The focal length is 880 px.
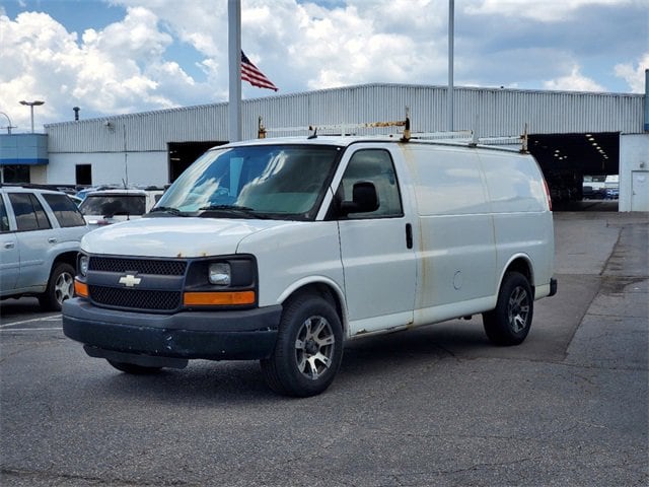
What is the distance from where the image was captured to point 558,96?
43.4 metres

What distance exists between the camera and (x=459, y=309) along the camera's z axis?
838 centimetres

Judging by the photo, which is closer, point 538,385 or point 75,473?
point 75,473

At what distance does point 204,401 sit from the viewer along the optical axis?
259 inches

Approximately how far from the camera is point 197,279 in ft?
20.5

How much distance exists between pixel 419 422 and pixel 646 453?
146 centimetres

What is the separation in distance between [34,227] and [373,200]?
6803mm

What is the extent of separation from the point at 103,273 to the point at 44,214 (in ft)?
20.5

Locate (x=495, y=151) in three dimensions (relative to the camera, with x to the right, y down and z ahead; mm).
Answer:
(1831, -983, 9414)

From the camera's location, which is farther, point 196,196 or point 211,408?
point 196,196

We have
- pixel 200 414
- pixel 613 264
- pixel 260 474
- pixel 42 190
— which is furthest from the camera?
pixel 613 264

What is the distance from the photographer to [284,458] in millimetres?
5129

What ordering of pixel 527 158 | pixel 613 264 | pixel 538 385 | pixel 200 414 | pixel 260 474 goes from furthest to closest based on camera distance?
1. pixel 613 264
2. pixel 527 158
3. pixel 538 385
4. pixel 200 414
5. pixel 260 474

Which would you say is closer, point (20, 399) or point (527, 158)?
point (20, 399)

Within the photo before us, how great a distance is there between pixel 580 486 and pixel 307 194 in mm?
3278

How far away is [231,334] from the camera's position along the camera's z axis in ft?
20.2

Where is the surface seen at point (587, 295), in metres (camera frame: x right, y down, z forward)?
(4.28, 0.85, 14.30)

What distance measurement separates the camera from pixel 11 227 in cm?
1188

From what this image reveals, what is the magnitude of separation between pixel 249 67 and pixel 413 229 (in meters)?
11.3

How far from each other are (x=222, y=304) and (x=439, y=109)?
38.6 metres

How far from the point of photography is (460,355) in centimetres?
870

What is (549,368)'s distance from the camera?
7.99 meters

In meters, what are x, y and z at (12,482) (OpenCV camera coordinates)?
(-1.68, 1.29, 4.73)
